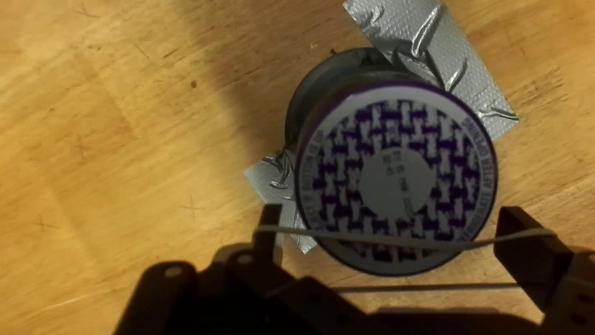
the camera and point [423, 255] less than 0.2 meters apart?
=> yes
how far is it the pale elastic seen at [378, 239] to point [473, 22]
[m]
(Use "N/A" if it's out of view.)
=> approx. 0.174 meters
